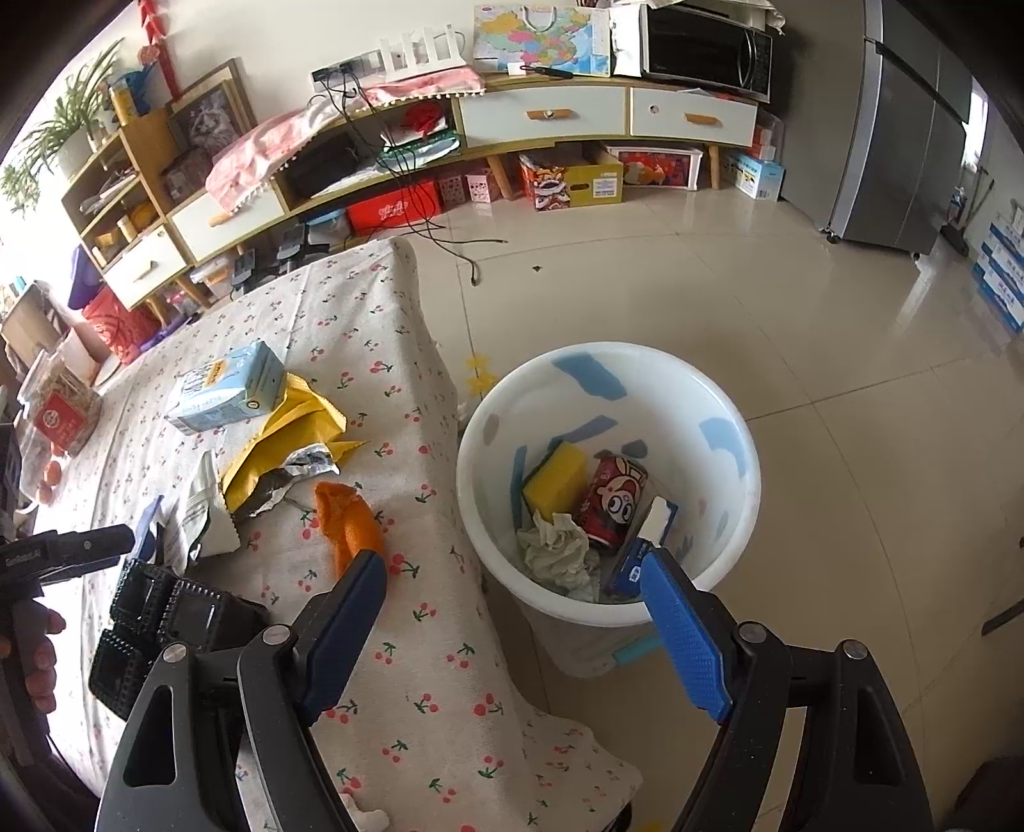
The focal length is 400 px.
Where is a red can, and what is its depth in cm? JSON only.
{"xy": [606, 512], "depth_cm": 34.0}
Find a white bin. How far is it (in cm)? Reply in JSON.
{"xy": [631, 400], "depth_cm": 30.2}
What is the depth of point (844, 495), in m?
0.482
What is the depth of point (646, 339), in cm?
68.3
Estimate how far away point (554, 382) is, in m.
0.283
